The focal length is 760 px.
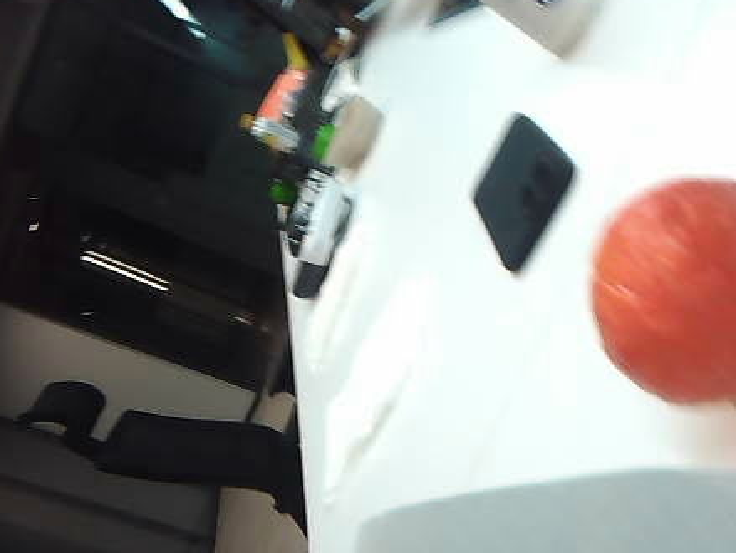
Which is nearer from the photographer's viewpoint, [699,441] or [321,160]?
[699,441]

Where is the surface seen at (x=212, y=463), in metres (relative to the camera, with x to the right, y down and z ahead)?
(-0.352, 0.423, 1.736)

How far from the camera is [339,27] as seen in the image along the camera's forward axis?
84.20 inches

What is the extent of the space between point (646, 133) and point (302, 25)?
1.82 m

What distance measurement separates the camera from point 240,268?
17.840 ft

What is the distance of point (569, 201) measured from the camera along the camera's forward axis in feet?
1.53

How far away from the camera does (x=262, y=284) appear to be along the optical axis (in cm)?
548.2

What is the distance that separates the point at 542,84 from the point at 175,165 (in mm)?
4863

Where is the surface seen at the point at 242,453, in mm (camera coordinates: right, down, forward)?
(-294, 416, 1796)

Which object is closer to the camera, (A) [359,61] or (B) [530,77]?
(B) [530,77]

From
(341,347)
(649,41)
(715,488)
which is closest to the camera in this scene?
(715,488)

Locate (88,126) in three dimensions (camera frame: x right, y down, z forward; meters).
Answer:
(-1.764, -0.943, 5.072)

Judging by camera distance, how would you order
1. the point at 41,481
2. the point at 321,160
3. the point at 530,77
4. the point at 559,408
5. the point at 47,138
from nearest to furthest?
1. the point at 559,408
2. the point at 530,77
3. the point at 321,160
4. the point at 41,481
5. the point at 47,138

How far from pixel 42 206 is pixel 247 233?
1.28 metres

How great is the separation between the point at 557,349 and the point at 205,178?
5052 mm

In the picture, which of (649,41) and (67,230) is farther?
(67,230)

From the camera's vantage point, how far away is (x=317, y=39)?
2.14m

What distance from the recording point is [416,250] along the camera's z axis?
0.76m

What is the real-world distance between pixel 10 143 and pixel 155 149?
84.8 cm

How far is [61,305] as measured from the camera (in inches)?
207.67

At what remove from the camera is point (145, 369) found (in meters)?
5.37

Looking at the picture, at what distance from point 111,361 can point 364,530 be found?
5.10 meters

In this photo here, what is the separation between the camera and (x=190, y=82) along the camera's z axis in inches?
201.18
